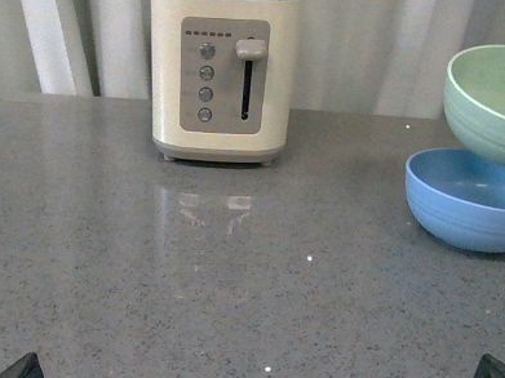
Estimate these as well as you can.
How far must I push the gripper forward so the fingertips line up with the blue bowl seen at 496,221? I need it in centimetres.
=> Around 28.1 cm
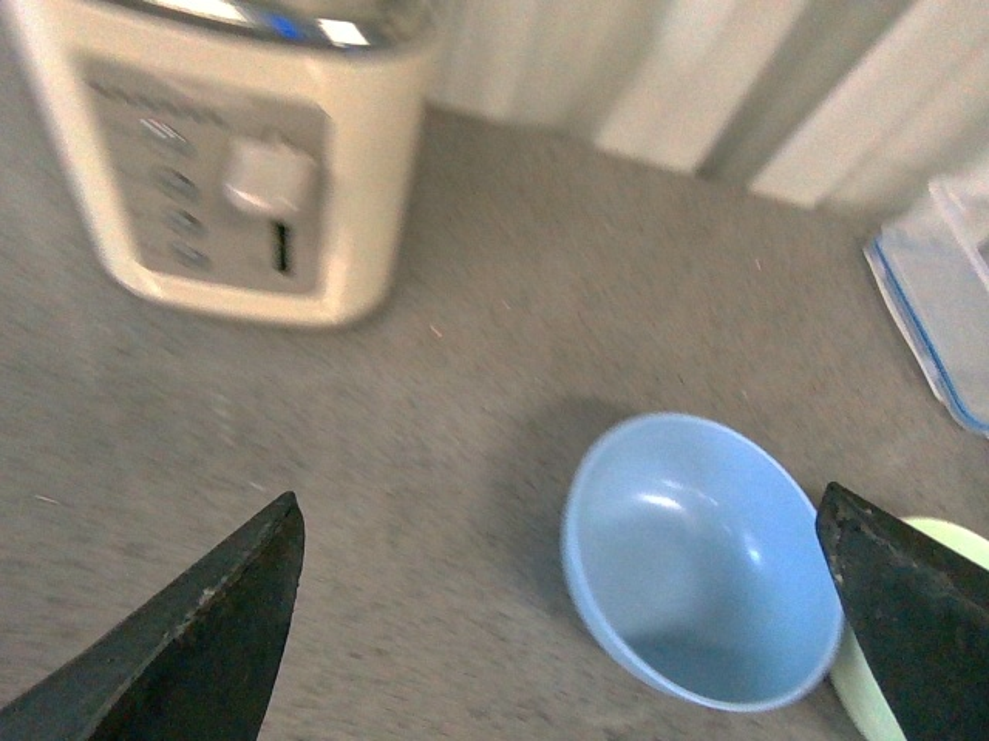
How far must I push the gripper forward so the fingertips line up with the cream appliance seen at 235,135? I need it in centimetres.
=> Around 17.5 cm
